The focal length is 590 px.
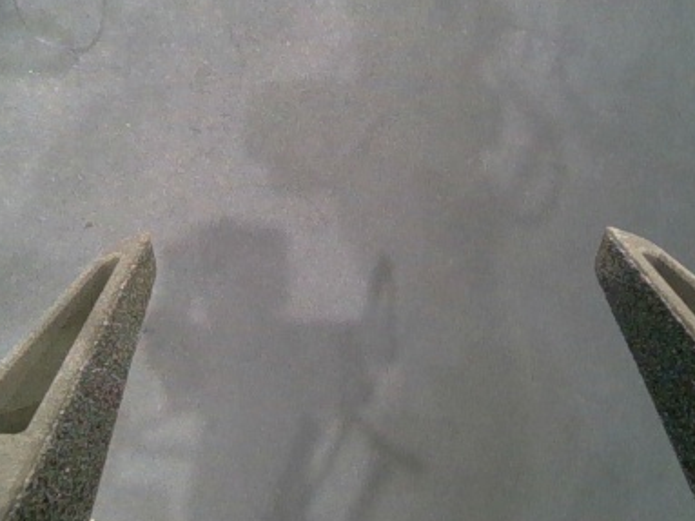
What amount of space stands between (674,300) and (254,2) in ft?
0.829

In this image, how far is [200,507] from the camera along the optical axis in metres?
0.307

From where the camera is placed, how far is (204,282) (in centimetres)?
29.8

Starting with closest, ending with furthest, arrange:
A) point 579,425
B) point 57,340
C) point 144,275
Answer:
point 57,340, point 144,275, point 579,425

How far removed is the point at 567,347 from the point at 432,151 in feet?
0.445

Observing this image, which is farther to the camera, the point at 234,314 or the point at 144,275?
the point at 234,314

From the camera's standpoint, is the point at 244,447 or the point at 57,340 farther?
the point at 244,447

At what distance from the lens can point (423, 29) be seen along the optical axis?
30.7 centimetres

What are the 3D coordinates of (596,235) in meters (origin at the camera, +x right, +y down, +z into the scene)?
(0.139, -0.014, 0.335)

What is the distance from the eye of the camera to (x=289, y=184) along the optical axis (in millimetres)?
301

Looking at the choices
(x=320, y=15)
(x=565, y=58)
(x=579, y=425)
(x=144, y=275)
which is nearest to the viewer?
(x=144, y=275)

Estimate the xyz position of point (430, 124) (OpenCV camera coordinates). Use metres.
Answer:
(0.043, -0.071, 0.312)

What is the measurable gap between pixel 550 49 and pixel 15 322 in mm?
309

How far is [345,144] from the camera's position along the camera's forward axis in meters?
0.305

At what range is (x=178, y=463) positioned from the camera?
30.3 centimetres

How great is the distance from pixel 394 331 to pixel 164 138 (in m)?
0.154

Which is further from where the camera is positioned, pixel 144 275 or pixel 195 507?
pixel 195 507

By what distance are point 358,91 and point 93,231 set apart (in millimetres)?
150

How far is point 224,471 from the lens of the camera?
12.13 inches

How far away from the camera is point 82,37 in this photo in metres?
0.277

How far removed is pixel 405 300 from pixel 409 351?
28 mm

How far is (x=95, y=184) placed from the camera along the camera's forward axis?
284 mm

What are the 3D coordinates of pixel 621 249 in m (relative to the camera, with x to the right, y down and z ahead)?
(0.053, -0.002, 0.117)
